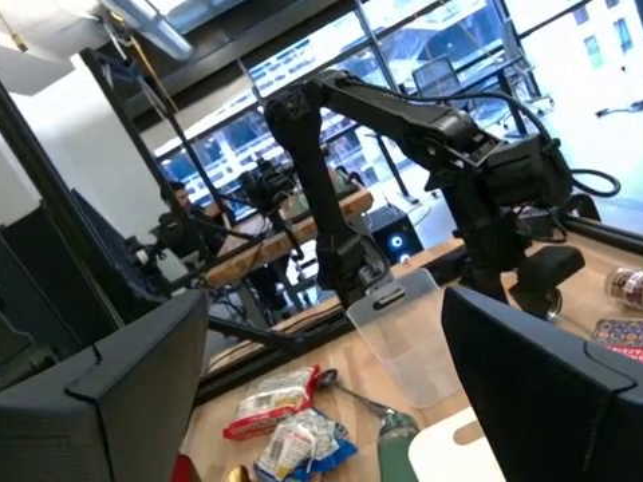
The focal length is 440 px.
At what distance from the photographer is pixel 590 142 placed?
3788mm

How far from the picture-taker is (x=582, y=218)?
2.419 ft

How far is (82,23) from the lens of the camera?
136.91 inches

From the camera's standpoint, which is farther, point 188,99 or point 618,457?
point 188,99

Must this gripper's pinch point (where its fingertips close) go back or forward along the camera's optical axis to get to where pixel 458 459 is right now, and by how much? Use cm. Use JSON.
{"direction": "forward", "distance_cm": 26.9}

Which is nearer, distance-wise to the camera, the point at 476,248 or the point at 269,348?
the point at 476,248

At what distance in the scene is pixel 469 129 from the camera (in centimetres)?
50.1

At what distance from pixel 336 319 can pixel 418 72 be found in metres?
4.218

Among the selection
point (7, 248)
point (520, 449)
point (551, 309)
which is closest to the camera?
point (520, 449)

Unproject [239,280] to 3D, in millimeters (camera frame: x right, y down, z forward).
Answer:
(-356, 169, 1858)

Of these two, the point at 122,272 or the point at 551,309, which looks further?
the point at 122,272

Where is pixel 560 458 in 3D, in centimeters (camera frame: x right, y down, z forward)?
(4.0, 3.7, 7.6)

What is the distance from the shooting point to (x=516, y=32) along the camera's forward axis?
4.394m

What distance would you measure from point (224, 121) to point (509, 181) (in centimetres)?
420.0

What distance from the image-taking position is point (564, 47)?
4.421 m

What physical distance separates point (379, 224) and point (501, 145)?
217.1cm

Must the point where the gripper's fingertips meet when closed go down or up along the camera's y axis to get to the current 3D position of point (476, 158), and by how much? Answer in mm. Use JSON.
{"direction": "up", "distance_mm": 107}

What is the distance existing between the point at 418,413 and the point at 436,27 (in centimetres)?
465.0

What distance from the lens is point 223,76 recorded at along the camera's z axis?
4.336m

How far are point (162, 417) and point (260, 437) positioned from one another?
59.8 centimetres

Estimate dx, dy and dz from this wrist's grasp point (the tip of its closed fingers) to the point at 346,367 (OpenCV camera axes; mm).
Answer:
(34, 180, 577)

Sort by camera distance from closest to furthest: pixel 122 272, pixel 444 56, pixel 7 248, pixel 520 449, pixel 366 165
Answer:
pixel 520 449 < pixel 122 272 < pixel 7 248 < pixel 366 165 < pixel 444 56

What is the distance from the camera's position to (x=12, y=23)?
3.017 meters

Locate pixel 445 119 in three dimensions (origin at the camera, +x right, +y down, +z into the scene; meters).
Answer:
(0.138, -0.136, 0.497)

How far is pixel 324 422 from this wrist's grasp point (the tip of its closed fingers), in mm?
453

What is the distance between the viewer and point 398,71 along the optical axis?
4.475 metres

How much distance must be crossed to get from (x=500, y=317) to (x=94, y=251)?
2.471 ft
